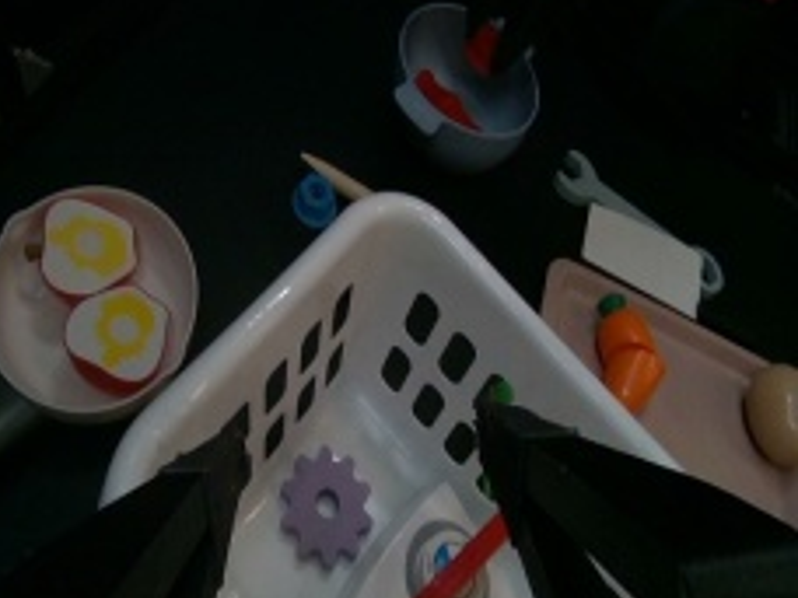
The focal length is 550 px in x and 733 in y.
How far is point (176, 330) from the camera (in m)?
0.33
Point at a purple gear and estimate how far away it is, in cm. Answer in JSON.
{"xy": [323, 480], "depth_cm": 30.5}
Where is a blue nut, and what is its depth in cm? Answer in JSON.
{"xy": [313, 197], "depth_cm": 39.6}
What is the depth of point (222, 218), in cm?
38.2
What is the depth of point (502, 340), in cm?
25.3
